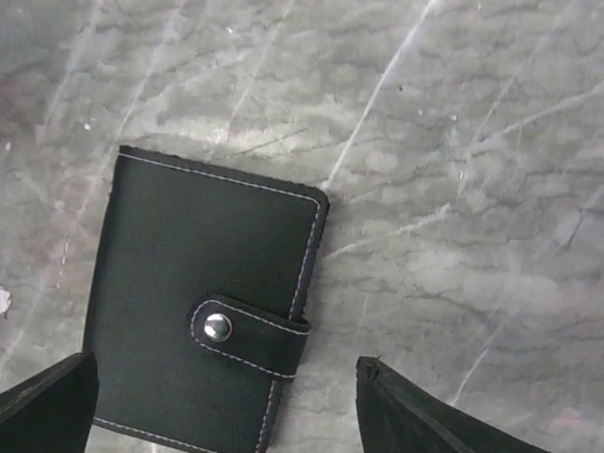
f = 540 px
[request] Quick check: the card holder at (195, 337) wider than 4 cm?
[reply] Yes
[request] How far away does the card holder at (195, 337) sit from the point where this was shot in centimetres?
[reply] About 19.0 cm
